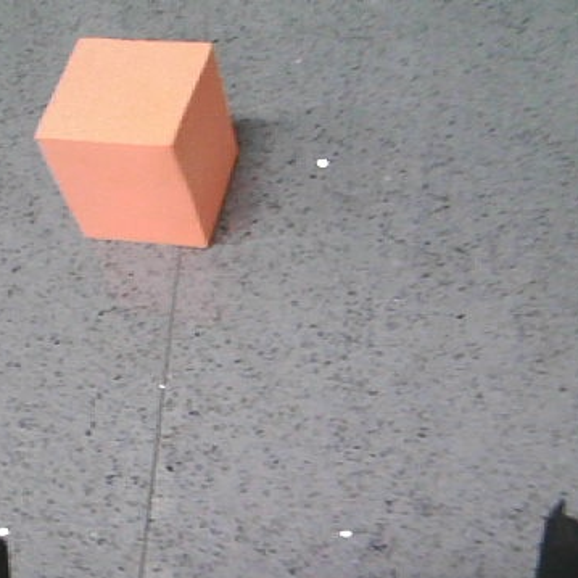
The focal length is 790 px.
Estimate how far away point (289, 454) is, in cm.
30.0
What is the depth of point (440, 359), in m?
0.312
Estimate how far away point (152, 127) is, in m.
0.311
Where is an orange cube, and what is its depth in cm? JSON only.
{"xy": [134, 132], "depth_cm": 31.1}
